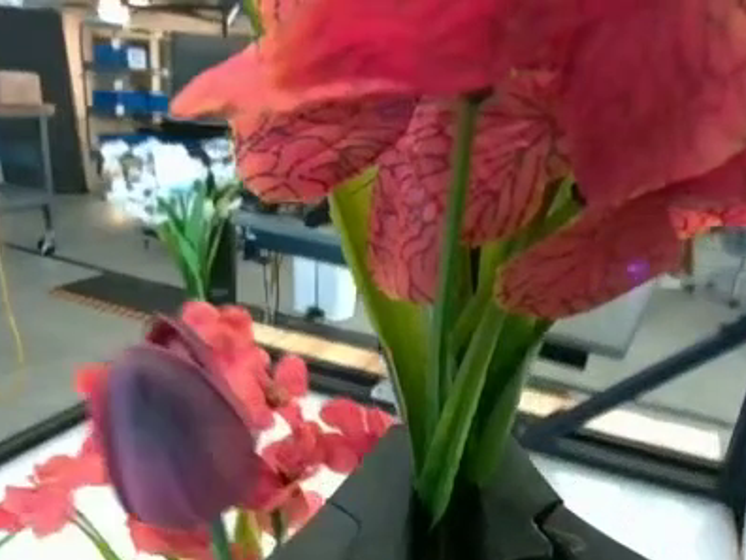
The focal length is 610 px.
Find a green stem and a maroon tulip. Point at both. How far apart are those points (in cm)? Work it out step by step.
Green stem: at (466, 115), depth: about 7.1 cm
Maroon tulip: at (168, 421), depth: about 13.8 cm
Difference across the image: about 7.2 cm
Depth difference = 13.8 - 7.1 = 6.7 cm
Straight-line distance = sqrt(difference across the image^2 + depth difference^2) = sqrt(7.2^2 + 6.7^2) = 9.8 cm
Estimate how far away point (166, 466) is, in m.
0.139
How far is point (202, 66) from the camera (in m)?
3.946
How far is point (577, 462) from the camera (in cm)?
72.8
